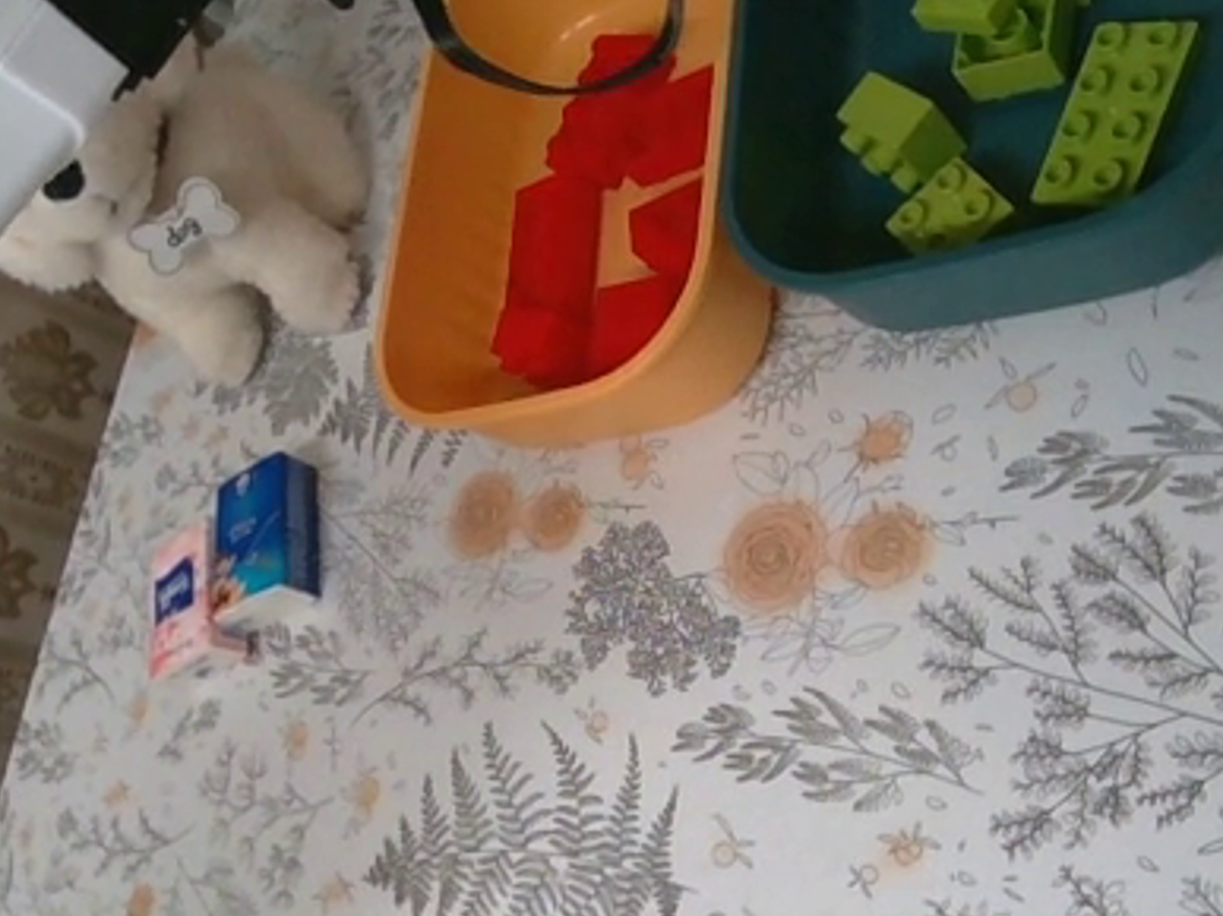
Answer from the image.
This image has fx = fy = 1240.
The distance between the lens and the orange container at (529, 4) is 56.2 centimetres.
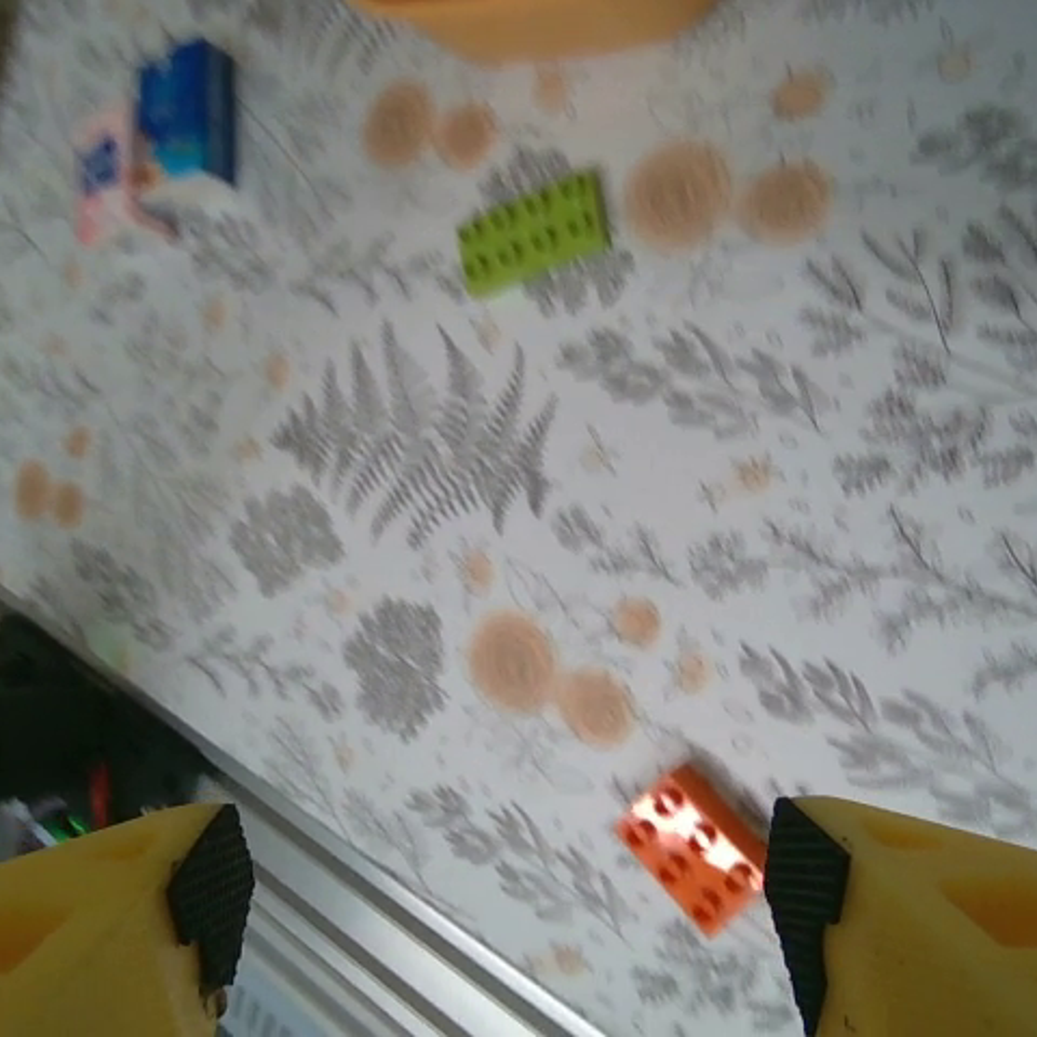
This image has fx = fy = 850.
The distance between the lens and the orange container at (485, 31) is 31.7 centimetres.
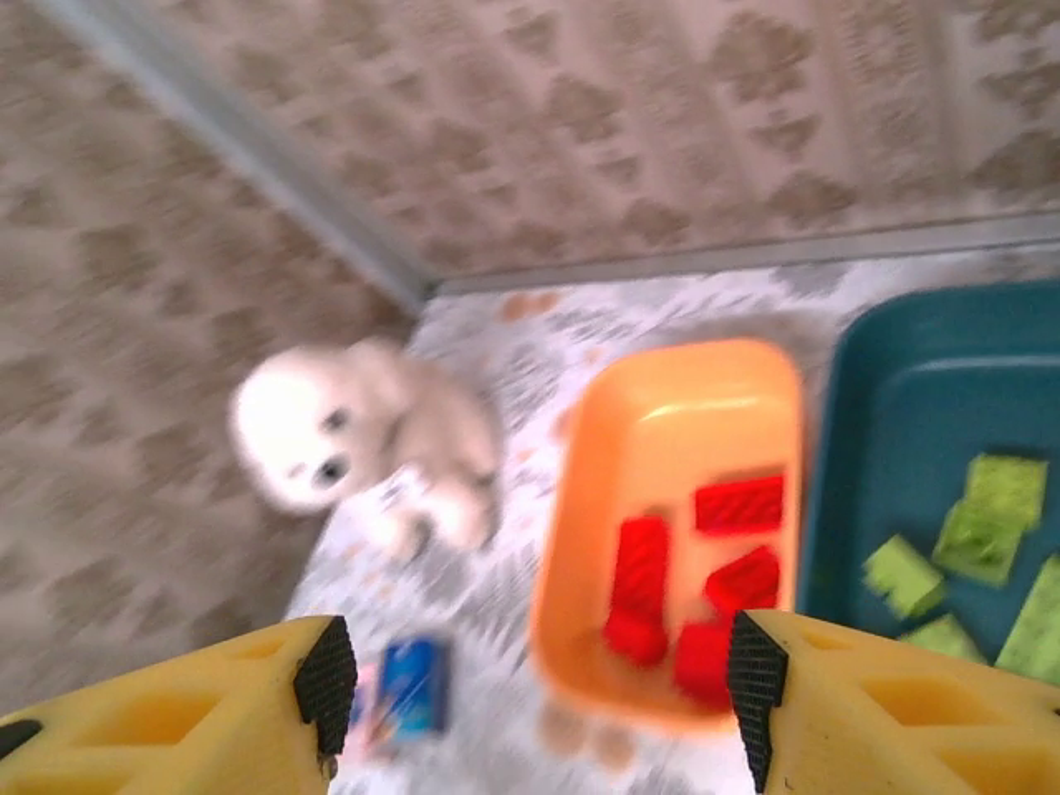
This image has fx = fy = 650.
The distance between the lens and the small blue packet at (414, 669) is 50.3 centimetres.
